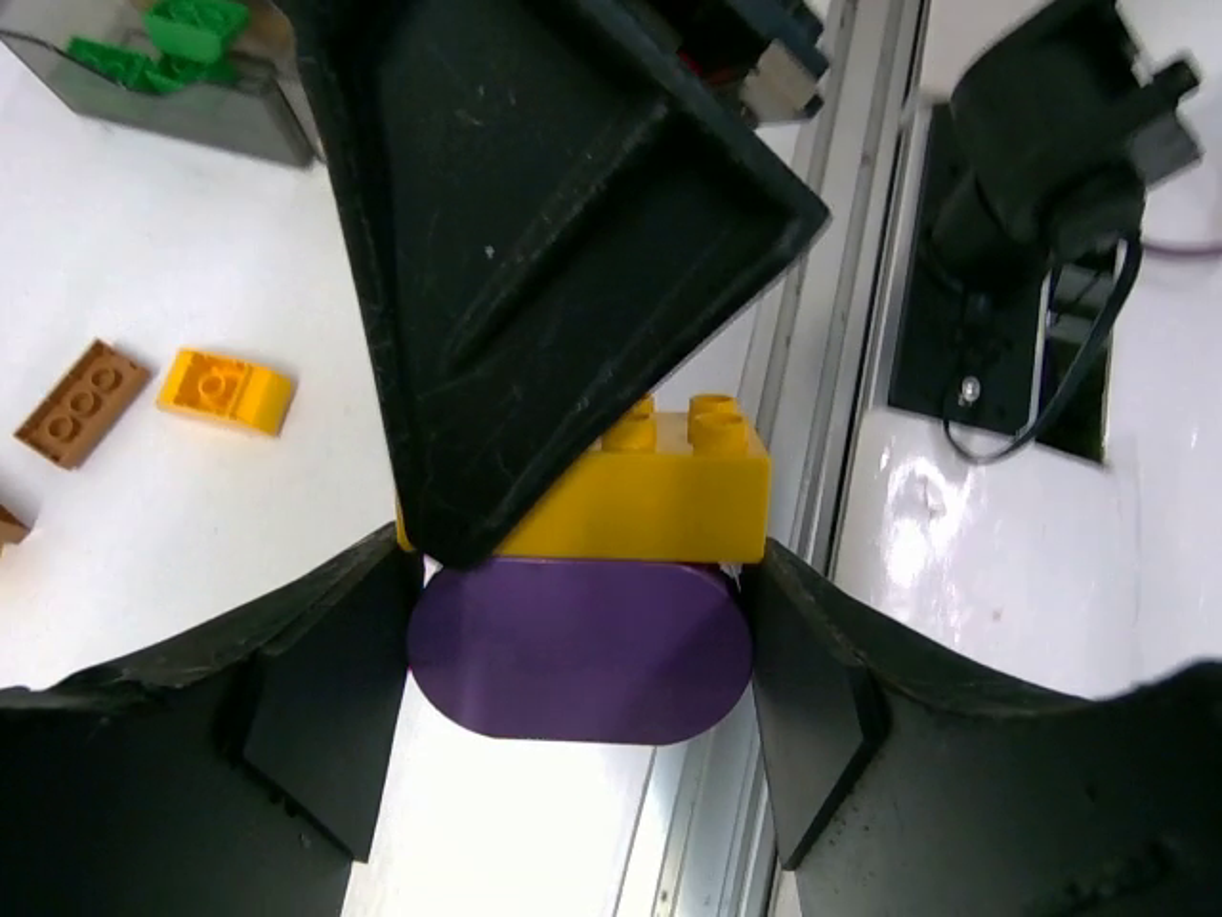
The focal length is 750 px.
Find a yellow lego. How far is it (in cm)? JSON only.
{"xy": [222, 390], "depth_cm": 37.1}
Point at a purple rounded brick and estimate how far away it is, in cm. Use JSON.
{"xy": [562, 650], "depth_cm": 13.2}
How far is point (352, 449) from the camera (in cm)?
38.6
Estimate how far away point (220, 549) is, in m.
0.371
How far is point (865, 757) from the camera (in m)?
0.077
